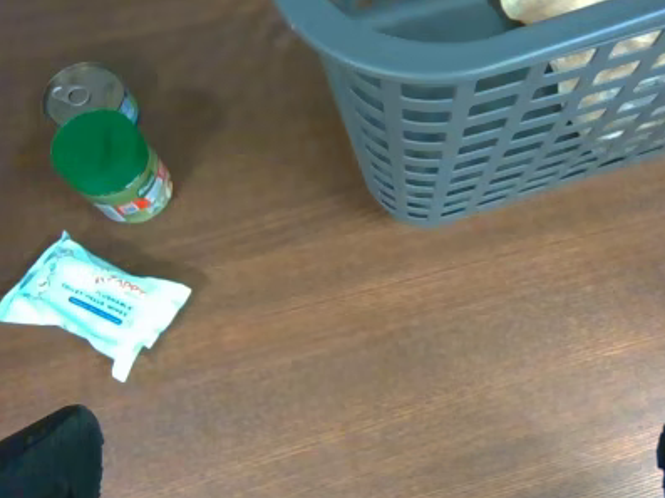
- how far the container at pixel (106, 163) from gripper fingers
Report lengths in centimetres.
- 40.1 centimeters from the fingertips.
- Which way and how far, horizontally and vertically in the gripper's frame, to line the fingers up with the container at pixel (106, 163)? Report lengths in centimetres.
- It's 22.5 centimeters left and 5.6 centimeters down.
